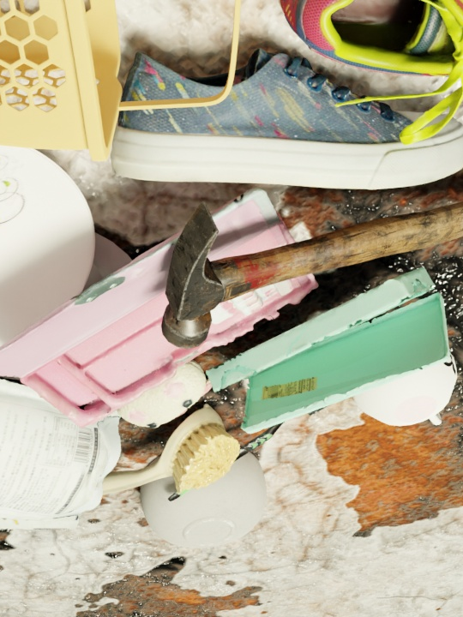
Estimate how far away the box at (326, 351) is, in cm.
62.5
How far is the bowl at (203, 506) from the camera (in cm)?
81.3
